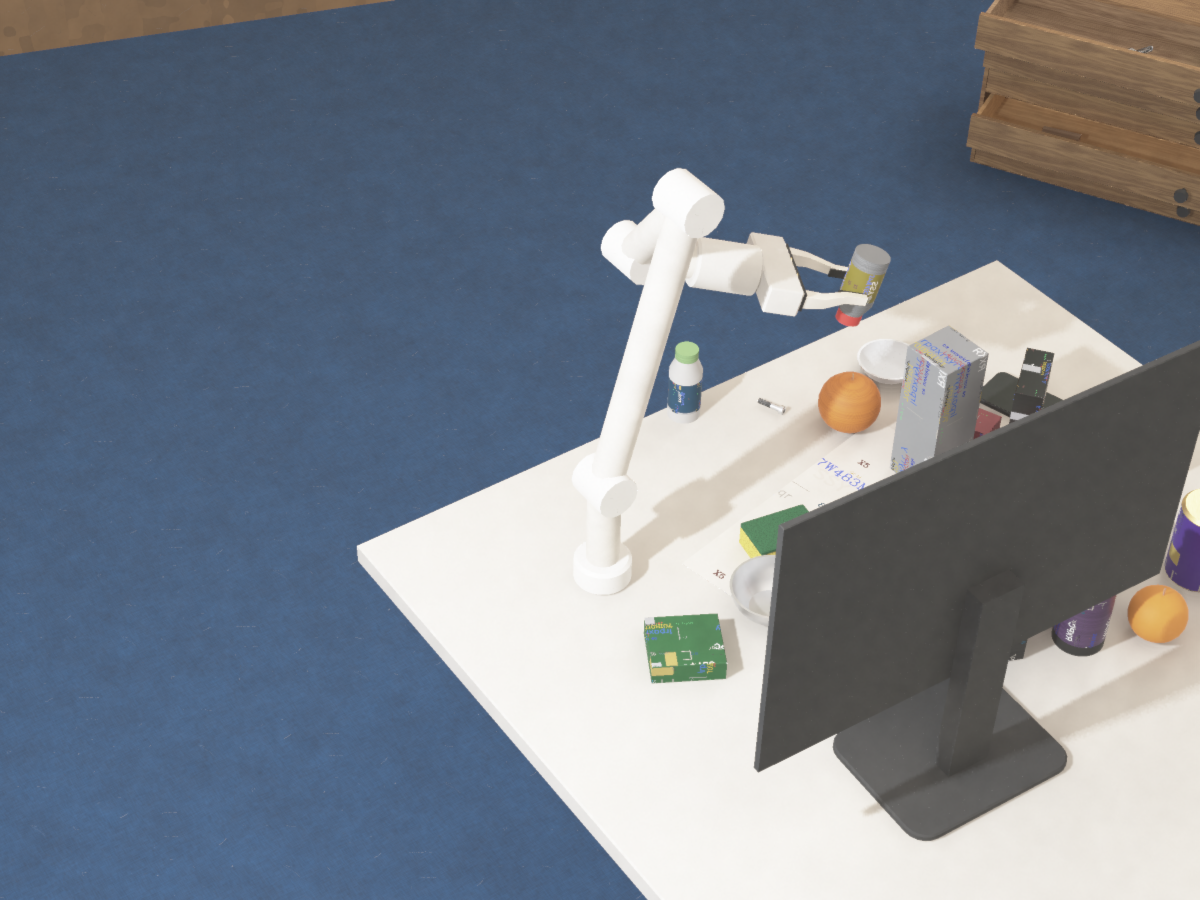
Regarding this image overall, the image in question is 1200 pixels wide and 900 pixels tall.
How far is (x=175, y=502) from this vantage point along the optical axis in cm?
343.1

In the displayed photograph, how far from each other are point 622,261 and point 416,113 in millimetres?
2091

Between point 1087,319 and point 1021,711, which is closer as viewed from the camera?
point 1021,711

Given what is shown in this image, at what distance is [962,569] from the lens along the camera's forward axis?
204.9 centimetres

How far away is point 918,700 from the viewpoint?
2.32m

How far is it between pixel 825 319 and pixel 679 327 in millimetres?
275

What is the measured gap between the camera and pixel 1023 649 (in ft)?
7.78

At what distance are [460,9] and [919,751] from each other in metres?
2.83

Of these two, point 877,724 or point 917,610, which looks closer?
point 917,610

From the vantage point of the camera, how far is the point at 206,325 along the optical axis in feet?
12.43

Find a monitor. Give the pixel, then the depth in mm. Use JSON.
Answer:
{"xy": [968, 593], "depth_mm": 2075}

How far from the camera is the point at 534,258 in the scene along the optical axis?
12.993 feet

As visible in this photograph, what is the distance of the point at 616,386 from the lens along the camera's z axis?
229.8 centimetres

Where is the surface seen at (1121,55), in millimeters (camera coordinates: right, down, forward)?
(956, -724, 3770)

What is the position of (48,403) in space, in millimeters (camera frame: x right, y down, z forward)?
(-970, -82, 3615)

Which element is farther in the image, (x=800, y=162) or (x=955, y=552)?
(x=800, y=162)

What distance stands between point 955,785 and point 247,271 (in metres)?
2.11

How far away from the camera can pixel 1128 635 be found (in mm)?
2415
